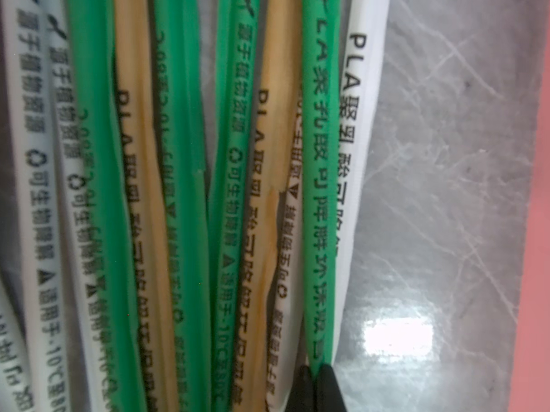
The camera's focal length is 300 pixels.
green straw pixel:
(318, 178)
